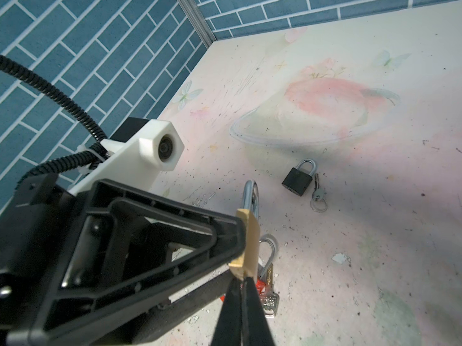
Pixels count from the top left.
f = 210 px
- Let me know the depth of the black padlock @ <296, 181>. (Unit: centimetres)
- roughly 28.5 cm
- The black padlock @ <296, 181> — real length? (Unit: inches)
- roughly 2.2 in
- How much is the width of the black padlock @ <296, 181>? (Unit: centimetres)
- roughly 3.1 cm
